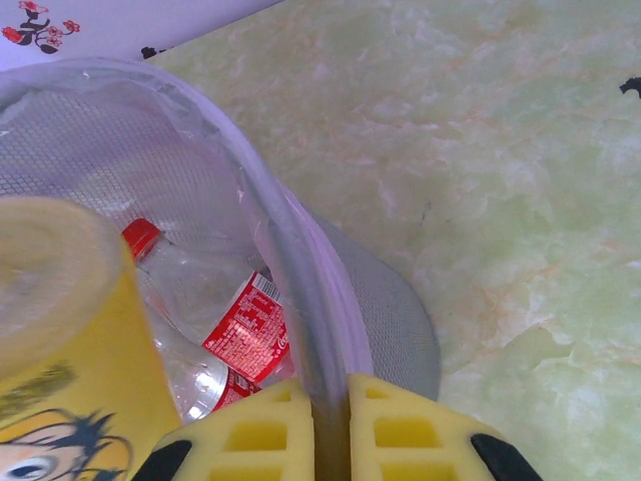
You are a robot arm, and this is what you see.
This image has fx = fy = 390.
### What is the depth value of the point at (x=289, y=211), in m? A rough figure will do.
Maybe 0.09 m.

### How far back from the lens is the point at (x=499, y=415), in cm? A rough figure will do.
Around 30 cm.

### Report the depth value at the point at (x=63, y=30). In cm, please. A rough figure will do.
The depth is 55 cm.

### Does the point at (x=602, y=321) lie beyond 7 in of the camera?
yes

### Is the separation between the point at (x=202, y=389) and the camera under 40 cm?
yes

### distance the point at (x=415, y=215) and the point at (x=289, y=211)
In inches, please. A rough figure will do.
approx 11 in

